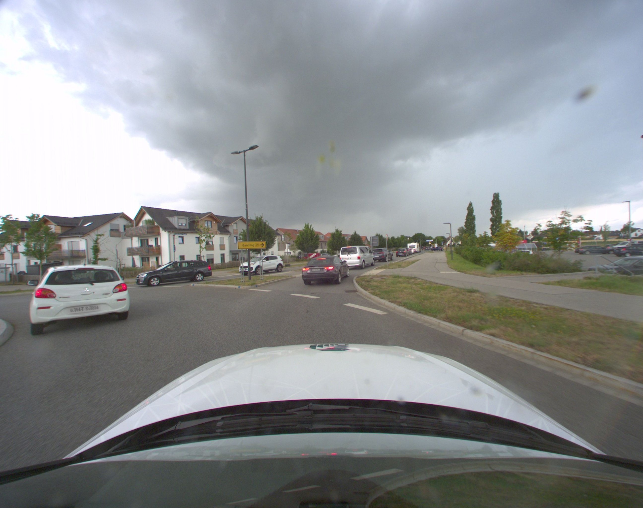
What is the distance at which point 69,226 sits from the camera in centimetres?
3810

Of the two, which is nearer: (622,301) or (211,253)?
(622,301)

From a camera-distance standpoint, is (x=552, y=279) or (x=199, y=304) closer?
(x=199, y=304)

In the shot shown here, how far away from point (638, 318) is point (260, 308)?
8.01 metres

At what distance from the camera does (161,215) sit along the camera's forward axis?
37148 mm

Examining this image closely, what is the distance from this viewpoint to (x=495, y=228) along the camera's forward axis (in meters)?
74.7

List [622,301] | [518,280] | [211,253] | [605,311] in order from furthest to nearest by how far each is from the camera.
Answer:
[211,253]
[518,280]
[622,301]
[605,311]

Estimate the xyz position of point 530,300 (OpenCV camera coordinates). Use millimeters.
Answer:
(5309, 1220, 6235)

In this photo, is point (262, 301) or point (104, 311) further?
point (262, 301)

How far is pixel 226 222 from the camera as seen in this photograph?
4515cm

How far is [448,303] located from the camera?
630 centimetres

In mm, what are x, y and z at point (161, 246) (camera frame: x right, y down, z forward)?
(-24384, -925, 35616)

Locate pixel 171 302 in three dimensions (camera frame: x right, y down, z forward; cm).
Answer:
(-546, 174, 848)

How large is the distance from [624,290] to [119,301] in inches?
535

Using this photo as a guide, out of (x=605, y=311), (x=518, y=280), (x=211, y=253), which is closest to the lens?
(x=605, y=311)

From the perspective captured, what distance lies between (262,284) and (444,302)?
9171 mm

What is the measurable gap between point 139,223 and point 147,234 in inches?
188

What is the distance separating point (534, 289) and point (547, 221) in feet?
36.1

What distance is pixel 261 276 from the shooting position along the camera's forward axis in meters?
16.9

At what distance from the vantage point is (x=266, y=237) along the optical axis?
30.5 meters

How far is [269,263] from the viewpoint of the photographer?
21443 mm

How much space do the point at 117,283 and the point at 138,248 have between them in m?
38.7

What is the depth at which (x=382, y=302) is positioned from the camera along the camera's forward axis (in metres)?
7.12
